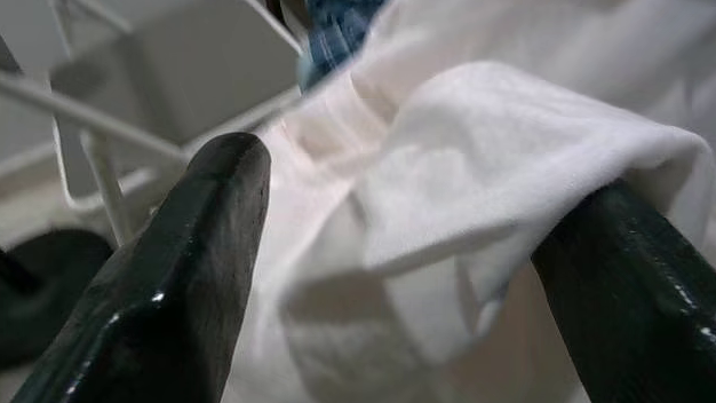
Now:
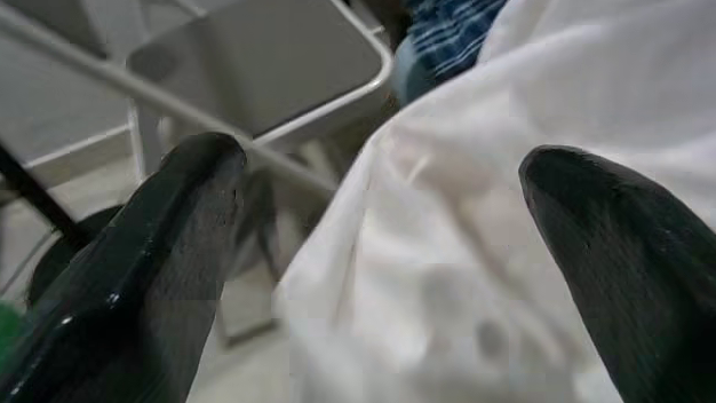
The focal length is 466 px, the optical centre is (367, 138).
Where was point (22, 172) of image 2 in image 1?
out of view
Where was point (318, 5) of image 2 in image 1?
[245, 16]
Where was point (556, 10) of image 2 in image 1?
[402, 21]
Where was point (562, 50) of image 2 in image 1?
[407, 55]
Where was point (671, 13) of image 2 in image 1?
[486, 21]
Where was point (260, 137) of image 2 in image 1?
[188, 148]
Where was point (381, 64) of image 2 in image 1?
hidden
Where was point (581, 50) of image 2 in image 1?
[422, 54]
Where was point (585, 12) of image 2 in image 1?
[423, 21]
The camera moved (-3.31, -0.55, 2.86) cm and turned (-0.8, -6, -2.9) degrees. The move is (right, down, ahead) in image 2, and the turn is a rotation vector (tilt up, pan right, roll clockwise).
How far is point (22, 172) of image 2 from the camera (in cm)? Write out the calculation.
Match in image 1: out of view, so can't triangulate
Depth by eye ≈ 80.4 cm
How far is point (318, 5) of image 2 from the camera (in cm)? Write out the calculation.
Match in image 1: (245, 16)
Lens distortion: small
Corrected for the turn = (245, 16) rotated by (0.8, 6, 2.9) degrees = (302, 7)
Parallax in x = 302 - 318 = -16 px
Pixels from centre = 302 - 367 = -65 px
Depth = (focal length * move right - pixels from centre * move ahead) / parallax = (466 * (-3.31) - (-65) * 2.86) / (-16) = (-1542.46 - (-185.9)) / (-16) = -1356.56 / (-16) = 84.8 cm
